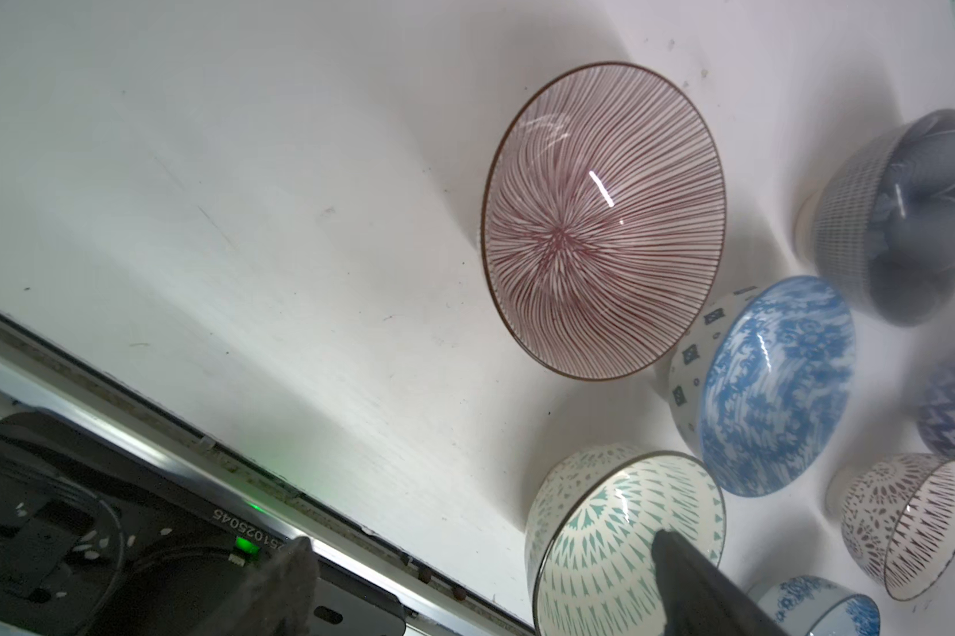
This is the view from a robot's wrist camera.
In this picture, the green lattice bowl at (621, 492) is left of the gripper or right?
Right.

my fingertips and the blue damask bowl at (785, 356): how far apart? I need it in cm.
Around 24.7 cm.

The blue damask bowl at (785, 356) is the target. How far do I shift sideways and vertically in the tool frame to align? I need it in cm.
Right by 19.0 cm, then down by 3.6 cm.

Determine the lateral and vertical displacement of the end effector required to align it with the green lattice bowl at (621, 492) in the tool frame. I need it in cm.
Right by 8.3 cm, then down by 10.7 cm.

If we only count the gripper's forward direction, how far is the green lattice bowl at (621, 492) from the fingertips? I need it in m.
Around 0.114 m.

